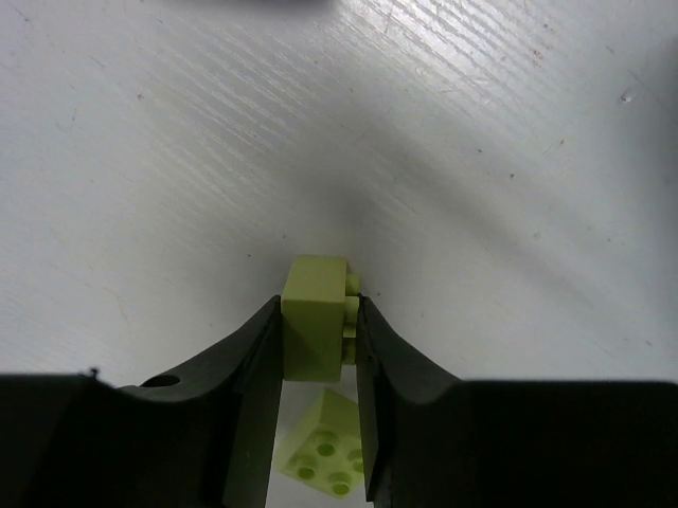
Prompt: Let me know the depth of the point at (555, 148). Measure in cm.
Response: 13.1

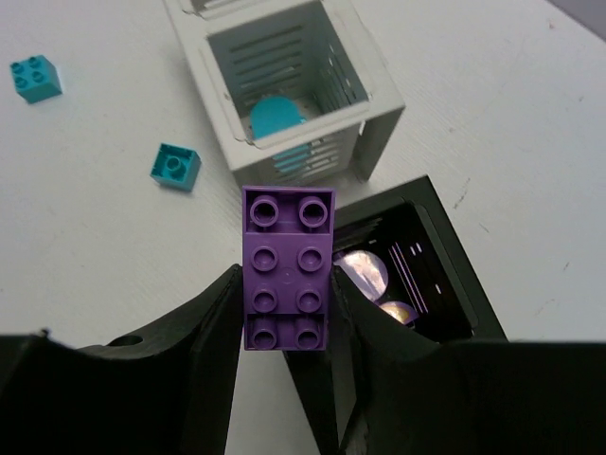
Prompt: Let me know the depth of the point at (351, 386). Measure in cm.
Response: 7.7

